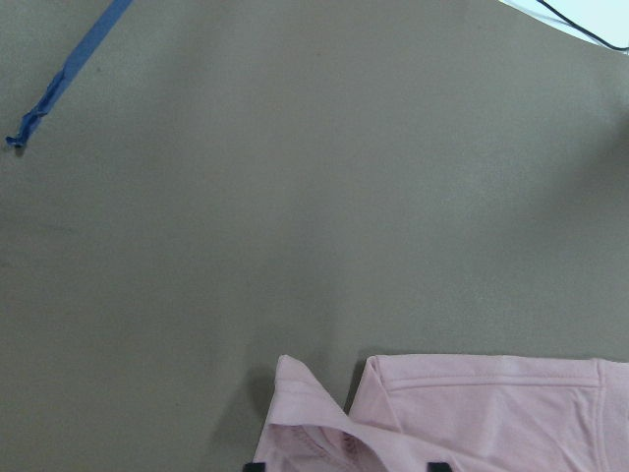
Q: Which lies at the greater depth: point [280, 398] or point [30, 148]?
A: Point [30, 148].
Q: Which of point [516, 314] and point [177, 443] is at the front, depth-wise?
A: Point [177, 443].
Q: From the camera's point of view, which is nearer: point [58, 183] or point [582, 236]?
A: Point [58, 183].
